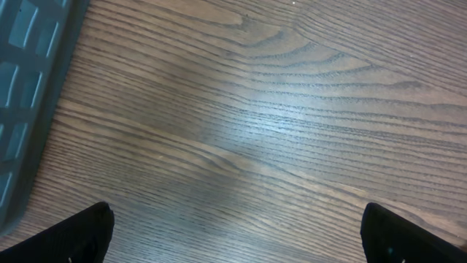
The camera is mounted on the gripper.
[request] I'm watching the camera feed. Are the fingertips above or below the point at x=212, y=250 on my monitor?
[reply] Above
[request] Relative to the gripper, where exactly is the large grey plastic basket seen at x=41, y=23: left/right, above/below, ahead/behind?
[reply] Left 12.0 cm / up 6.9 cm / forward 9.0 cm
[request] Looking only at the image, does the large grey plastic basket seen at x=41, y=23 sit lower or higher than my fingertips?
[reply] Higher
